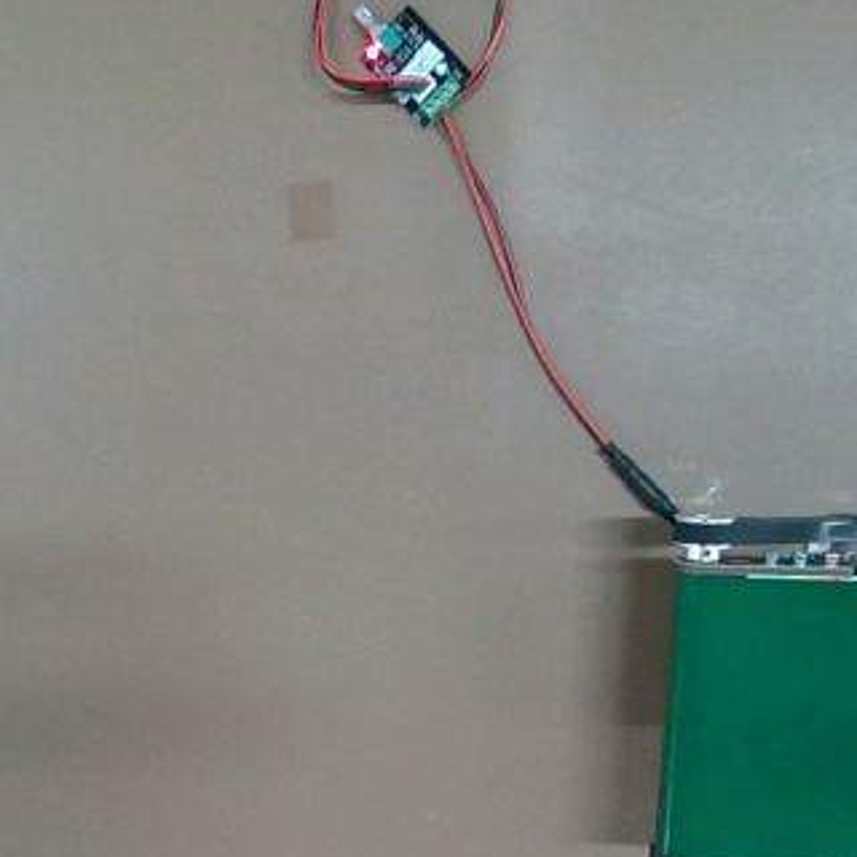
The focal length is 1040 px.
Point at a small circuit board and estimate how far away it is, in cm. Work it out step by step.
Position in the image: (403, 49)
Endpoints: (364, 9), (448, 102)
Size in the image = sqrt((448 - 364)^2 + (102 - 9)^2) = 125 px
Actual size ≈ 6.3 cm
Depth = focal length * actual size / size in the image = 1040 * 6.3 / 125 = 52.4 cm
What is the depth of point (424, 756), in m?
0.597
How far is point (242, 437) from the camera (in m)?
0.569
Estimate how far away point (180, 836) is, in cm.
61.6
